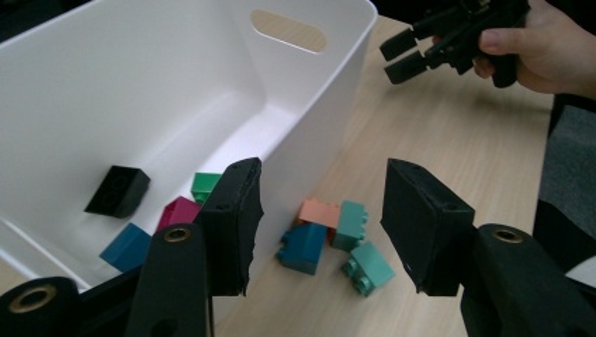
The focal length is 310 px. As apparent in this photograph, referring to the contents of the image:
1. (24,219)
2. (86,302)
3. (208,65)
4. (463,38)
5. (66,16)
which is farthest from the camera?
(208,65)

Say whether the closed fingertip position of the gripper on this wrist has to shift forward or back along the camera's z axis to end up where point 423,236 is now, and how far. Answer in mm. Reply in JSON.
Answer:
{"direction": "back", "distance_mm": 36}

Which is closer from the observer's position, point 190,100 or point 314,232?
point 314,232

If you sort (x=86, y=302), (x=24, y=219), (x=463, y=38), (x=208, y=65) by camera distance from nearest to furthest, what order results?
(x=86, y=302) → (x=24, y=219) → (x=463, y=38) → (x=208, y=65)

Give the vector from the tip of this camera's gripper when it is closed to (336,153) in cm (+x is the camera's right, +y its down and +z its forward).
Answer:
(3.2, -2.3, 21.1)

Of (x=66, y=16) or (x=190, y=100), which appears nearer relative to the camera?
(x=66, y=16)

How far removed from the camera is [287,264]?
25.0 cm

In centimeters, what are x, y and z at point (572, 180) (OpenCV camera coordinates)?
(97.5, 4.1, 107.3)

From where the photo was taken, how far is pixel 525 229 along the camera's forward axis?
0.284m

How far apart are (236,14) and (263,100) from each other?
0.314 feet

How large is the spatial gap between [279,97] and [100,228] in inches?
8.72

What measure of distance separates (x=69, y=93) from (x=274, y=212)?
0.587 feet

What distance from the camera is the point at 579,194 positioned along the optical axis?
103.9 cm

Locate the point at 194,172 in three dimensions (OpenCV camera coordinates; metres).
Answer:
(-0.103, 0.003, 0.306)

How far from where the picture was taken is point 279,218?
22.1cm

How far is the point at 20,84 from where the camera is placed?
0.198m

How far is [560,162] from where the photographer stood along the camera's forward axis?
1116 mm

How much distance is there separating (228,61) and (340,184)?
7.24 inches

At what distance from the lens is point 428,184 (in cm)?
8.4

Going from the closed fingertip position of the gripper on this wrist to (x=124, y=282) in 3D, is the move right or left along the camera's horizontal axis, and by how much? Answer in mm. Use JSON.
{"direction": "left", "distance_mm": 47}

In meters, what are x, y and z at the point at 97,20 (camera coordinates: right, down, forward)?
(-0.148, -0.110, 0.223)

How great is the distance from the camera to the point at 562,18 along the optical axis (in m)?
0.285

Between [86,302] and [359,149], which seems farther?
[359,149]

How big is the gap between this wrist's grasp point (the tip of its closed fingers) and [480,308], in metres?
0.061

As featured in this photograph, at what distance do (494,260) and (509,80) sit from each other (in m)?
0.363

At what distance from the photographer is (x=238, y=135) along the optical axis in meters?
0.336
